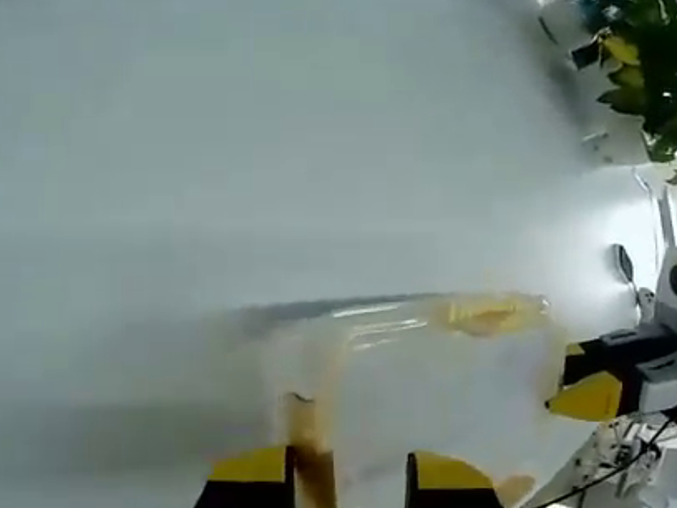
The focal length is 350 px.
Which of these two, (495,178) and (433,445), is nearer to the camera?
(433,445)

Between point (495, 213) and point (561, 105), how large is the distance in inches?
12.83

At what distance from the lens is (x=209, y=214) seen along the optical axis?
163mm

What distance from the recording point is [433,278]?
23.2cm

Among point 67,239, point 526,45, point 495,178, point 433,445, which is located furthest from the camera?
point 526,45

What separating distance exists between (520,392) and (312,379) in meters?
0.217

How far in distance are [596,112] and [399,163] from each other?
0.498 metres

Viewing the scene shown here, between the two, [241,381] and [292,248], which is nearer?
[241,381]

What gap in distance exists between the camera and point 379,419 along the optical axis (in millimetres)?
194

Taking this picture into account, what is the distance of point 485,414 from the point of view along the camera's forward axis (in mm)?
247

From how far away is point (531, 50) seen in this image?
0.411 m

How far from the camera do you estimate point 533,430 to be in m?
0.288

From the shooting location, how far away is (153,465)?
0.129 metres

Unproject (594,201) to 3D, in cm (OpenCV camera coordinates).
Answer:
(40.5, -9.5, 44.7)

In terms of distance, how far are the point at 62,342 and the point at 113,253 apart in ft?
0.160

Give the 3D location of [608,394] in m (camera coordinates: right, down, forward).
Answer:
(0.157, 0.078, 0.147)

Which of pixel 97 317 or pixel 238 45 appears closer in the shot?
pixel 97 317

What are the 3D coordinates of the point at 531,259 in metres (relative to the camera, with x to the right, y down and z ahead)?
(0.189, 0.002, 0.307)

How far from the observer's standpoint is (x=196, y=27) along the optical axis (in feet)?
0.549

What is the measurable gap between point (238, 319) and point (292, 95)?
0.433 feet

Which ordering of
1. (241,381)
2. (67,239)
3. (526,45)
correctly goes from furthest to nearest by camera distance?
(526,45) → (241,381) → (67,239)

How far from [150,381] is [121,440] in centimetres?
3.5

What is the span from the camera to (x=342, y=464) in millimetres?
178
